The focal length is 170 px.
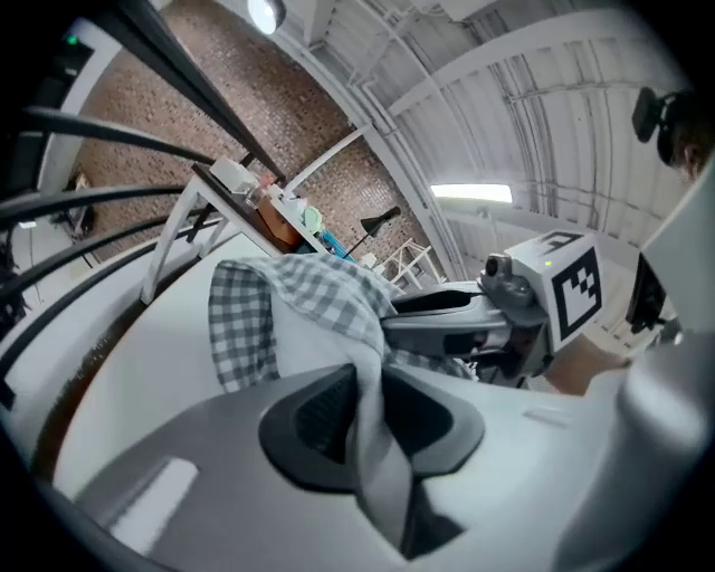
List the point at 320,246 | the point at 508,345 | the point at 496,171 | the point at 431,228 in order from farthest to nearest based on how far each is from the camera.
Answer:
the point at 431,228
the point at 496,171
the point at 320,246
the point at 508,345

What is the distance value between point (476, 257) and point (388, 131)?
316.8 cm

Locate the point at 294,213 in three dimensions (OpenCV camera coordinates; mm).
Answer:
(-266, -265, 612)

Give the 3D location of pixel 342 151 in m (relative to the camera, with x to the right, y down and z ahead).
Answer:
(-0.320, -2.098, 2.320)

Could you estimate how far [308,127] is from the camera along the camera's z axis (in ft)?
6.587

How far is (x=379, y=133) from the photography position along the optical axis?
2329 millimetres

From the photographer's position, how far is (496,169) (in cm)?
156.4

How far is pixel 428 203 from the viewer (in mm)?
2836

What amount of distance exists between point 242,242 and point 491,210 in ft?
9.374

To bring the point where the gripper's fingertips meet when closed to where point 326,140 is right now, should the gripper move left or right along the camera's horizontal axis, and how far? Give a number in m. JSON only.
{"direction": "left", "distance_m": 0.567}

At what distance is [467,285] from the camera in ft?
0.549

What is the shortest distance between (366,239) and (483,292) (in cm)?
306.3

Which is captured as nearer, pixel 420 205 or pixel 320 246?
pixel 320 246

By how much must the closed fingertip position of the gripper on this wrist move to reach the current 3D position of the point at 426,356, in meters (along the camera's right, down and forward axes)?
(0.045, 0.009, 0.018)

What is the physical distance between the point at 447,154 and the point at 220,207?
2873mm

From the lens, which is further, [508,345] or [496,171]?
[496,171]

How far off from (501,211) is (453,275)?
254.4cm

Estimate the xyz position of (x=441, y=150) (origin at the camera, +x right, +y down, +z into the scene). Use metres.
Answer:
(1.202, -1.987, 2.036)

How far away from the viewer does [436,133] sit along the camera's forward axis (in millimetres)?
1848

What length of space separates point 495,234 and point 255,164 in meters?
3.698

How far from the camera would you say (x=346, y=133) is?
2.215 meters

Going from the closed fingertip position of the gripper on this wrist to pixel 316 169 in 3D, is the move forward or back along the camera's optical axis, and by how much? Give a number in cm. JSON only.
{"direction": "forward", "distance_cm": 221.6}

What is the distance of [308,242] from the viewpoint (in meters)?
0.700

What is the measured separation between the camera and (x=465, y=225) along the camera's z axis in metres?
2.979

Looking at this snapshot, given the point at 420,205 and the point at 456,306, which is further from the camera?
the point at 420,205

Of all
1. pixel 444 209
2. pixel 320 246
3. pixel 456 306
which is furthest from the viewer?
pixel 444 209

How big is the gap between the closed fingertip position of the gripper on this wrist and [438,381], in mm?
50
